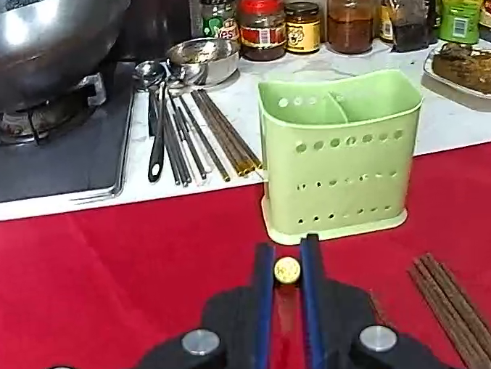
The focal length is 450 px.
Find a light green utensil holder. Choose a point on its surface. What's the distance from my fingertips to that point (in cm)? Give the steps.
Where the fingertips would meet: pixel (281, 264), depth ≈ 13.1 cm
Light green utensil holder: pixel (338, 160), depth ≈ 37.9 cm
Forward = object depth - fingertip depth = 37.9 - 13.1 = 24.8 cm
Right of the fingertips ≈ 4.8 cm
Down from the fingertips ≈ -2.4 cm
Total distance = √(forward² + right² + down²) = √(24.8² + 4.8² + (-2.4)²) = 25.4 cm
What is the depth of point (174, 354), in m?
0.068
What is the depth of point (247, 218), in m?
0.452
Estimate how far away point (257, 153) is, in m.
0.558
